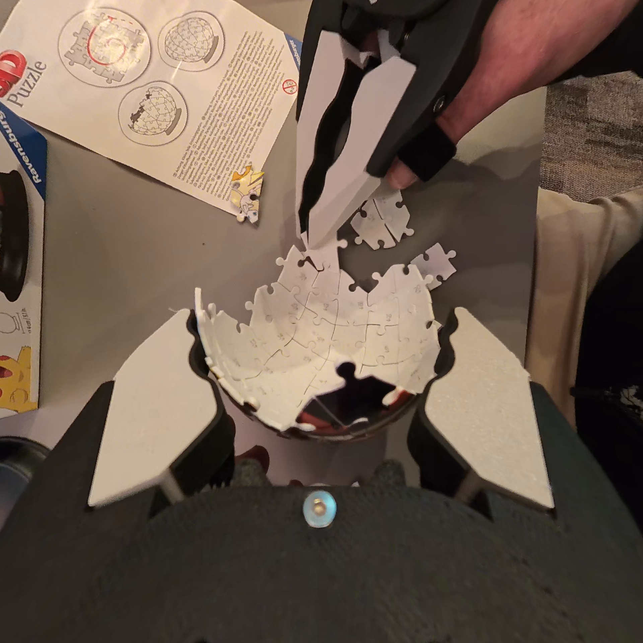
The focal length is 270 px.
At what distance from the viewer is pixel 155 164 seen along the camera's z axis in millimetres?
197

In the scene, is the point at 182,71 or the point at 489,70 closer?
the point at 489,70

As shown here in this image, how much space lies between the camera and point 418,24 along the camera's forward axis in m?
0.103

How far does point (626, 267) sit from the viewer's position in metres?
0.216

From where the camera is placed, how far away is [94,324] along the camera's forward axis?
188 mm

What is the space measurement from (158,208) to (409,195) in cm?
18.9

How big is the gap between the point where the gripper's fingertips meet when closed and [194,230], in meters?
0.122

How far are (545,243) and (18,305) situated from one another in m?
0.405

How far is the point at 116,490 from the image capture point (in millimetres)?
55

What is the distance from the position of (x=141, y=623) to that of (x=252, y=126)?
10.07 inches

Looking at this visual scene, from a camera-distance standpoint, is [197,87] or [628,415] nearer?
[628,415]

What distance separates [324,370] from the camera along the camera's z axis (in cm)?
17.0

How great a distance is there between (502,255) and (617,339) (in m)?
0.097

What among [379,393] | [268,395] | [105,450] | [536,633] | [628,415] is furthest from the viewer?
[628,415]

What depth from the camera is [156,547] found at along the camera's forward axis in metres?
0.044

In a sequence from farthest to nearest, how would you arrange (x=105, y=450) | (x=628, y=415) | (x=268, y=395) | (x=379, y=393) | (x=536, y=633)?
(x=628, y=415), (x=268, y=395), (x=379, y=393), (x=105, y=450), (x=536, y=633)

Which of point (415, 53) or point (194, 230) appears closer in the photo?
point (415, 53)

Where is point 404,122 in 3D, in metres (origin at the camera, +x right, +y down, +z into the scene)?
(0.035, -0.084, 0.114)

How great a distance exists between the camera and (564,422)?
6.9 centimetres

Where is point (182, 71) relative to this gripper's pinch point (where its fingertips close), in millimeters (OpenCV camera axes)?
(-105, -178, 60)

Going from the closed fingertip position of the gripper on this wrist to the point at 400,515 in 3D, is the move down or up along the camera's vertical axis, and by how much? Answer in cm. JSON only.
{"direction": "down", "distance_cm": 4.5}

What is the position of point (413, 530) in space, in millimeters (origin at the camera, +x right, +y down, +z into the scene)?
(16, 36, 46)

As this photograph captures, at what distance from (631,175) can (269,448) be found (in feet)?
5.203

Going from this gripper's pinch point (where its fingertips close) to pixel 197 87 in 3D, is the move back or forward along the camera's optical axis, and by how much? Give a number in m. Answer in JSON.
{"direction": "forward", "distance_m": 0.060}

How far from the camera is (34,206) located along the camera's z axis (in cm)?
18.3

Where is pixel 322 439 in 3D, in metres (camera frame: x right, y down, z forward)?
(0.000, 0.041, 0.094)

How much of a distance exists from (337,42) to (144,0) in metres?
0.198
